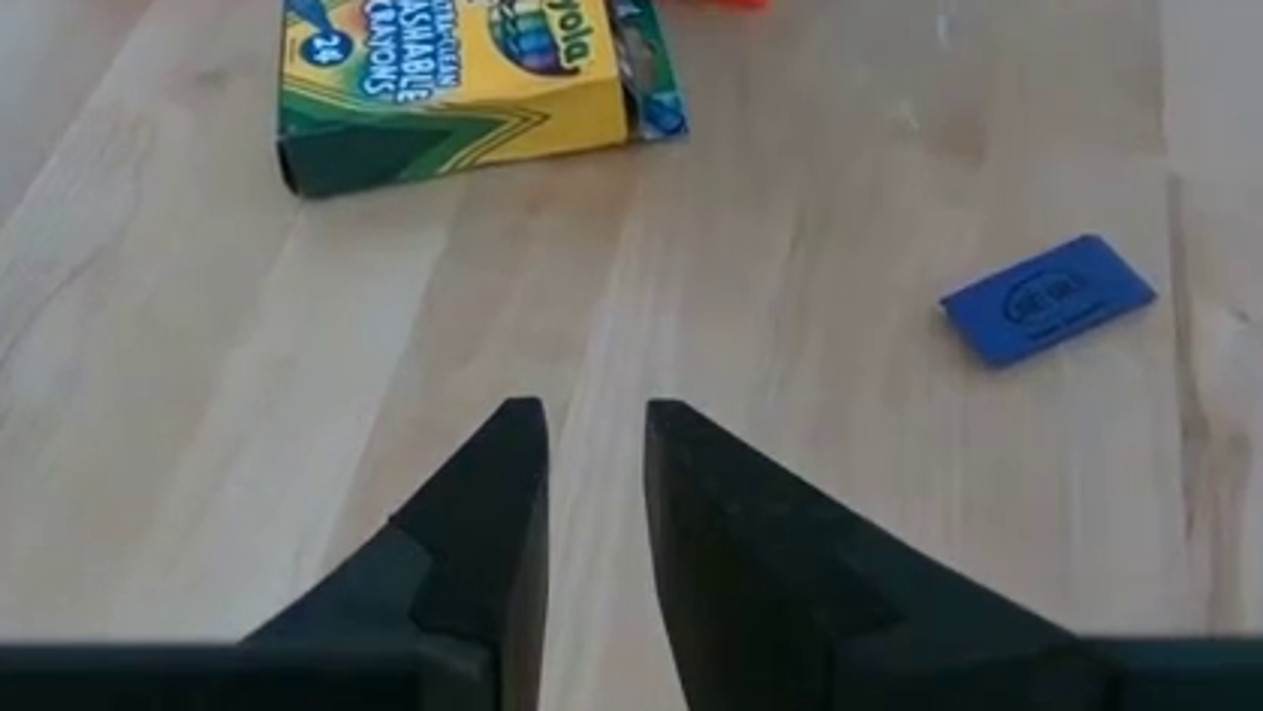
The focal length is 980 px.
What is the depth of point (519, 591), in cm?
7.2
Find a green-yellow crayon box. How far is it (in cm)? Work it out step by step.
Position in the image: (471, 58)
Opposite edges: (282, 86), (660, 23)
Span in pixels = sqrt((660 - 282)^2 + (86 - 23)^2) = 383 px
Physical span ≈ 11.9 cm
Depth = focal length * physical span / span in pixels = 980 * 11.9 / 383 = 30.4 cm
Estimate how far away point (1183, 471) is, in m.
0.215
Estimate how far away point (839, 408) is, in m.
0.234
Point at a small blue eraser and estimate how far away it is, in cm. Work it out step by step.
Position in the image: (1074, 287)
Opposite edges: (1031, 261), (1065, 338)
Span in pixels = sqrt((1065 - 1031)^2 + (338 - 261)^2) = 84 px
Physical span ≈ 2.1 cm
Depth = focal length * physical span / span in pixels = 980 * 2.1 / 84 = 24.5 cm
